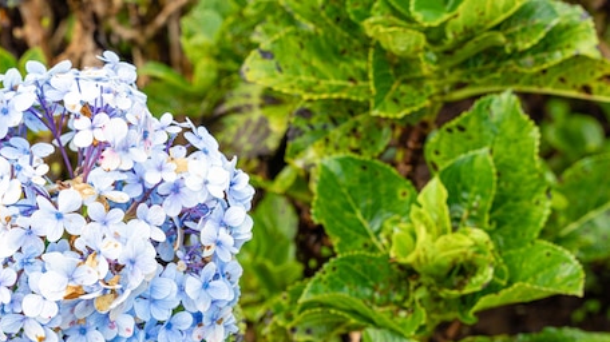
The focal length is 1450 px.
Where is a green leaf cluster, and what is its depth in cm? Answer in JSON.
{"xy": [442, 227], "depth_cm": 83.2}
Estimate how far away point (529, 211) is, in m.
0.874
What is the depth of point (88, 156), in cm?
64.2
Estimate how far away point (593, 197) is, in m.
1.030
